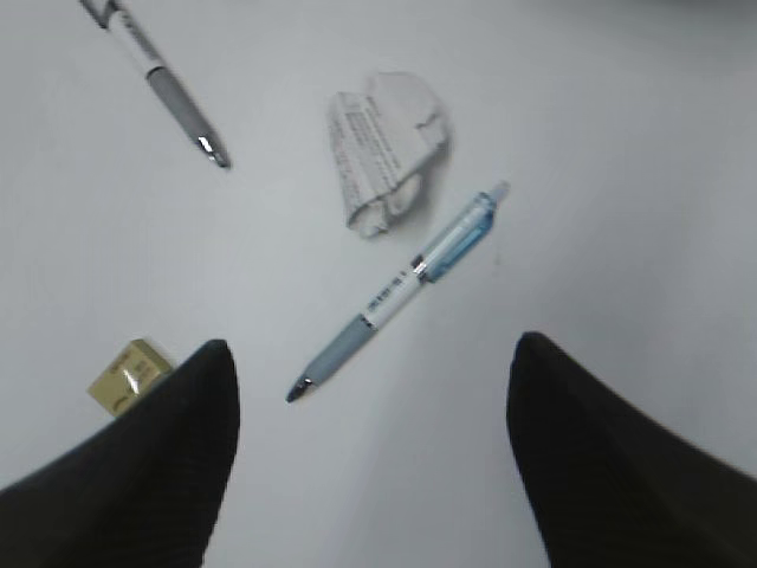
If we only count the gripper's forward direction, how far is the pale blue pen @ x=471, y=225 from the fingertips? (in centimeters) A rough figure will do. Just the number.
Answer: 15
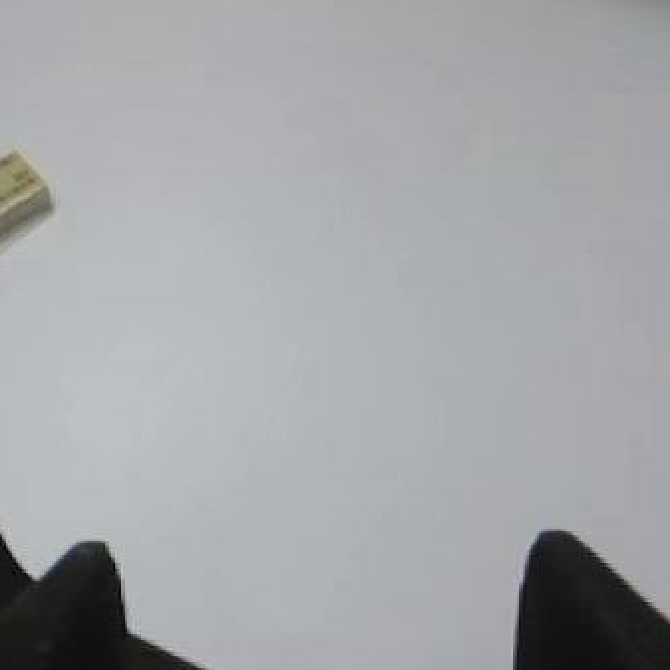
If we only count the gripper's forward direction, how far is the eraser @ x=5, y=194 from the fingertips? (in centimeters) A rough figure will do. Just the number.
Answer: 27
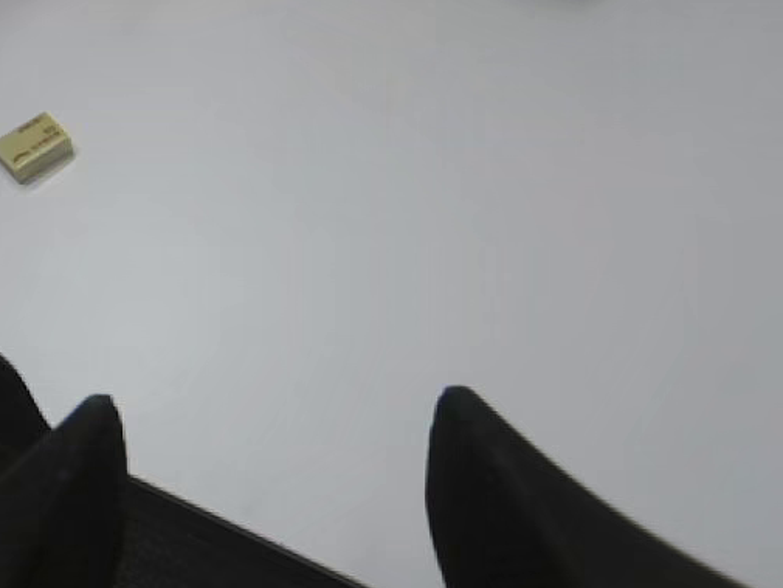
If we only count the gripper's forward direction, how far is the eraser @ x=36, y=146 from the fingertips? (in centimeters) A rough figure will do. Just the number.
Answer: 27
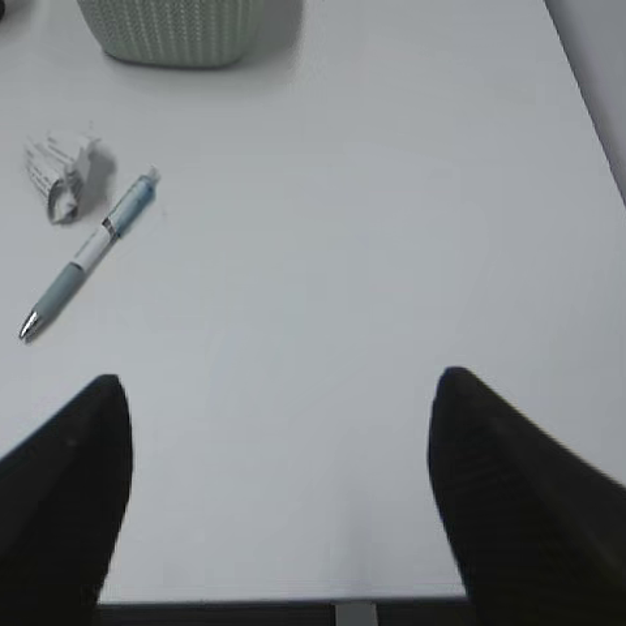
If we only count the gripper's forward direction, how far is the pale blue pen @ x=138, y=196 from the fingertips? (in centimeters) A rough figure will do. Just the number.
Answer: 32
